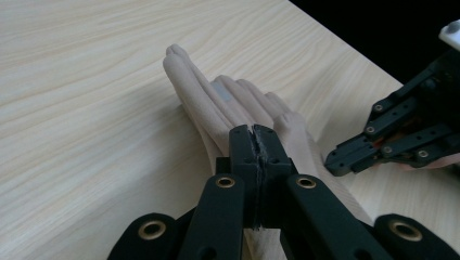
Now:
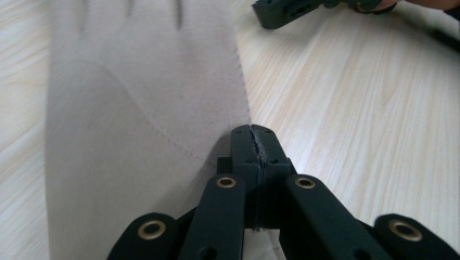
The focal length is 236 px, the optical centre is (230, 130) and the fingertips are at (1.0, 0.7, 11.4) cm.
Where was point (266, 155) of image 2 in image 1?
[373, 224]
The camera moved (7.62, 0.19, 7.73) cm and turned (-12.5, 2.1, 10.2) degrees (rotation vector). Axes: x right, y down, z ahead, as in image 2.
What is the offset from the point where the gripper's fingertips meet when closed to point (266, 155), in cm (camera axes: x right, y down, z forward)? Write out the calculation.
In image 1: (373, 224)
Lens distortion: small
Without the rotation = (373, 224) rotated by (12.5, -2.1, -10.2) degrees = (364, 144)
Shift in x = 364 - 266 = 98 px
Pixels from centre = 364 - 230 = 134 px
Depth = (focal length × move right - pixels from centre × move ahead) / shift = (236 × 7.62 - 134 × 7.73) / 98 = (1798.32 - 1035.82) / 98 = 762.5 / 98 = 7.8 cm
Right of the camera = (x - centre x) × depth / focal length = (266 - 230) × 7.8 / 236 = 1.2 cm
Down from the camera = (y - centre y) × depth / focal length = (155 - 130) × 7.8 / 236 = 0.8 cm
From the fingertips = (right, down, depth) - fingertips = (1.2, 0.8, 7.8) - (1.0, 0.7, 11.4) = (0.2, 0.1, -3.6) cm
Between the fingers? maybe
